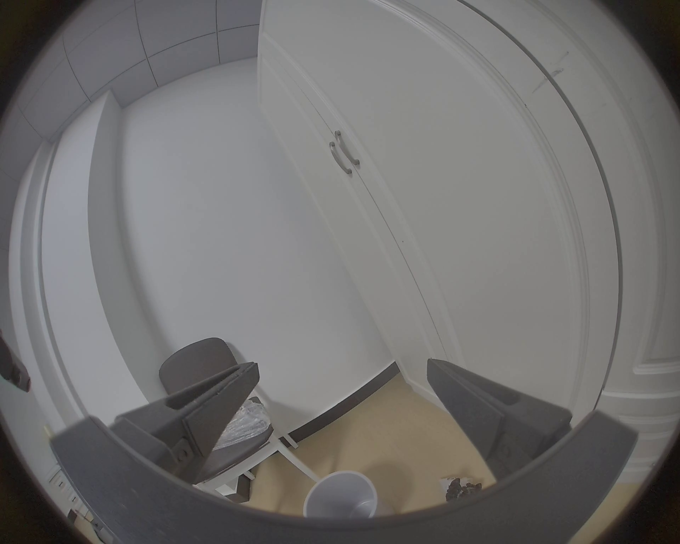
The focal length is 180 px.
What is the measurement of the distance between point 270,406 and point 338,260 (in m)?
0.897

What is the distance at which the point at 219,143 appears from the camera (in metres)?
0.859

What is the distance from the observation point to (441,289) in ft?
1.218

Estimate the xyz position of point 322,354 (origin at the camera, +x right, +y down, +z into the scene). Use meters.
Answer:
(-0.095, 0.444, 0.942)

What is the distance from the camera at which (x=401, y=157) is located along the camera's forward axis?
29.5 centimetres

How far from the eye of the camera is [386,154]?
1.041 feet

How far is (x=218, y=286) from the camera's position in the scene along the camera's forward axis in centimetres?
81.1

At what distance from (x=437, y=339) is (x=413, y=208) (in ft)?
1.191

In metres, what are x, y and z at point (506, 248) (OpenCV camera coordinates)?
(0.244, -0.036, 0.209)

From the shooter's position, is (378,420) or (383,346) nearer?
(378,420)

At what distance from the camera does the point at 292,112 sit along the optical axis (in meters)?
0.512

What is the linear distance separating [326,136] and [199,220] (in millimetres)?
807

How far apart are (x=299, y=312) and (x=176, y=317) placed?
65.5 centimetres

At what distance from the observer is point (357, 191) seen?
1.510ft

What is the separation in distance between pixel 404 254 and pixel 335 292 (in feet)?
2.029

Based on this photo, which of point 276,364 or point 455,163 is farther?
point 276,364

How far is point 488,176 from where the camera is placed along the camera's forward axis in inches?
7.34

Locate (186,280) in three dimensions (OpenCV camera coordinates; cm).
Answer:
(-78.4, 4.0, 75.9)

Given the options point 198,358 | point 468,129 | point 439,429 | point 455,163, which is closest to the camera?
point 468,129

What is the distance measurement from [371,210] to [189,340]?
40.49 inches

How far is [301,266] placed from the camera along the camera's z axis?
37.57 inches

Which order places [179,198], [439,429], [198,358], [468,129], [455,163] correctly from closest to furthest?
1. [468,129]
2. [455,163]
3. [439,429]
4. [198,358]
5. [179,198]

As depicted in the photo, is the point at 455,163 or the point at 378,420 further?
the point at 378,420
